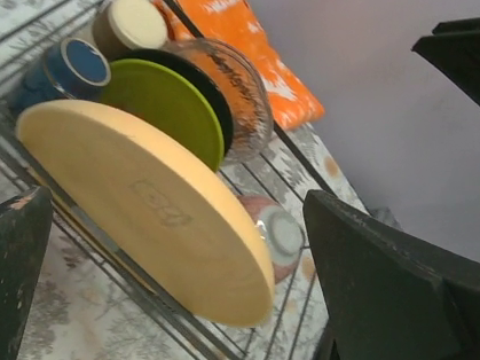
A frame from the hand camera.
Input: From the camera's view, which side of the gripper is the dark blue mug at (71, 70) on, right or left?
a: right
b: left
Output: b: left
Input: Were the photo reflected across its horizontal midline, where would the dark blue mug at (71, 70) end up, left or right?
a: right
b: left
Output: b: left
